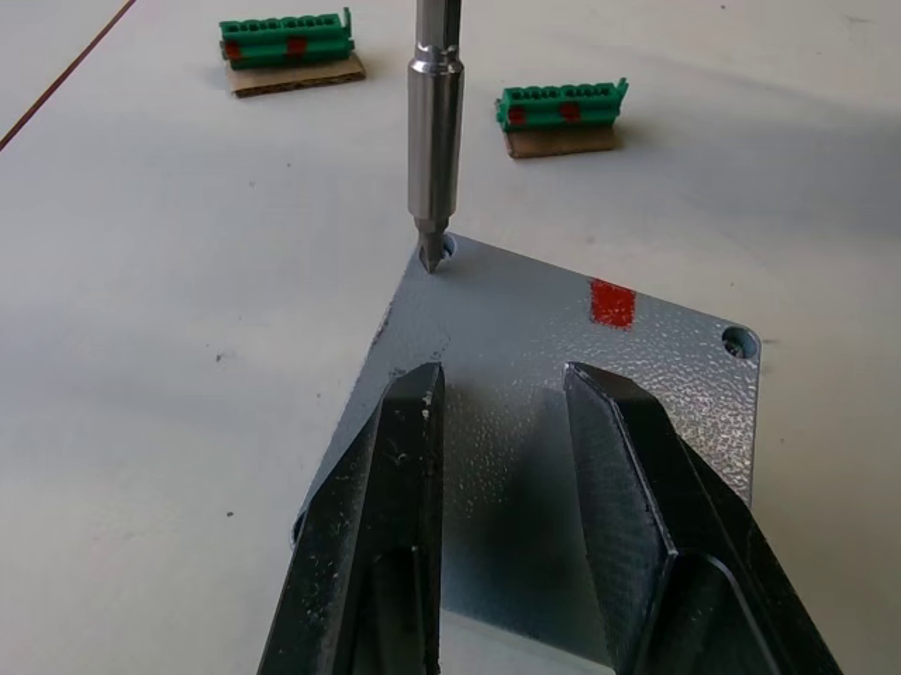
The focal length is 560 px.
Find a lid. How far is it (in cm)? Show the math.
Location: (510, 408)
Opposite edges: (485, 622), (603, 281)
Size in pixels = sqrt((603 - 485)**2 + (622 - 281)**2) = 361 px
Real size ~ 6.7 cm
Distance from the camera = focal length * real size / size in pixels = 560 * 6.7 / 361 = 10.4 cm
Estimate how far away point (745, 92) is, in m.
0.240
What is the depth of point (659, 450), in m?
0.070
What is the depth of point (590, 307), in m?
0.111
